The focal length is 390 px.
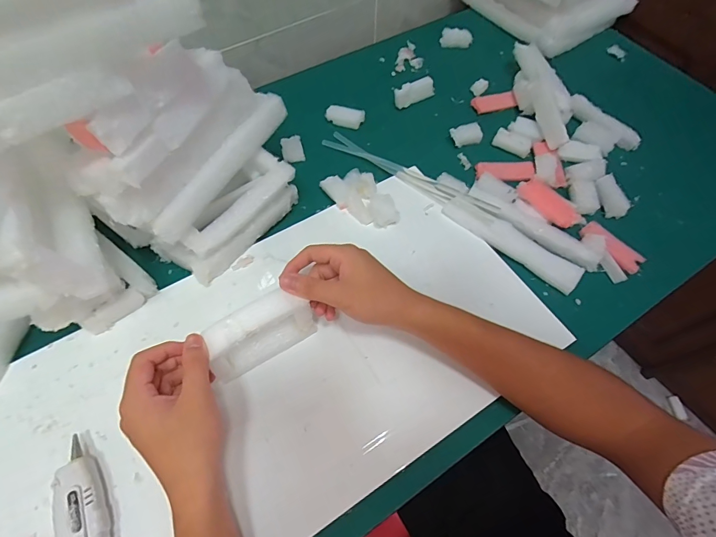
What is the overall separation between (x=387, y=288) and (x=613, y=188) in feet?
1.164

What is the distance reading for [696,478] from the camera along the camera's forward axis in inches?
10.75

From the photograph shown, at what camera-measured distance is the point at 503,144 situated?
56.3cm

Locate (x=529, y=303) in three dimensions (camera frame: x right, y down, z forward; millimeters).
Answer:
(200, 41, 455)

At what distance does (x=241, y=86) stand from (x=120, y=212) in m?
0.179

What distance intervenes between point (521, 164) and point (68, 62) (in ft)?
1.636

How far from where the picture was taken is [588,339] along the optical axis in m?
0.434

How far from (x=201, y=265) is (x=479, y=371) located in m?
0.313

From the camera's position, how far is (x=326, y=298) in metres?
0.367

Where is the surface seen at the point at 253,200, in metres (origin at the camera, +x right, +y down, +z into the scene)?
(-0.120, -0.079, 0.450)

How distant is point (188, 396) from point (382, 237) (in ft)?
0.929

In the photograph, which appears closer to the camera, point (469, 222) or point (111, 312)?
point (111, 312)

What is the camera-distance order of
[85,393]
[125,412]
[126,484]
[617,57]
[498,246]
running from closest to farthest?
1. [125,412]
2. [126,484]
3. [85,393]
4. [498,246]
5. [617,57]

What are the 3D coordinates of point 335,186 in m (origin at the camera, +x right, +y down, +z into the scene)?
(-0.029, -0.108, 0.516)

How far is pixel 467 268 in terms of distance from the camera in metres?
0.479

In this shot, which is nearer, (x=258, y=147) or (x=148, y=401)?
(x=148, y=401)

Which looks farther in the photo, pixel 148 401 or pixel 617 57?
pixel 617 57

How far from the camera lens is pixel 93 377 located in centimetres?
40.3

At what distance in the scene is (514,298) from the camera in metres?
0.461

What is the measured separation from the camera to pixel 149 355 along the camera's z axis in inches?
13.24

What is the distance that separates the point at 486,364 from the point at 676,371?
97.8cm

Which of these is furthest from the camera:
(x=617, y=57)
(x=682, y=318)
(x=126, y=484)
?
(x=682, y=318)

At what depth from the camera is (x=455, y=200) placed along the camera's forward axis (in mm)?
501
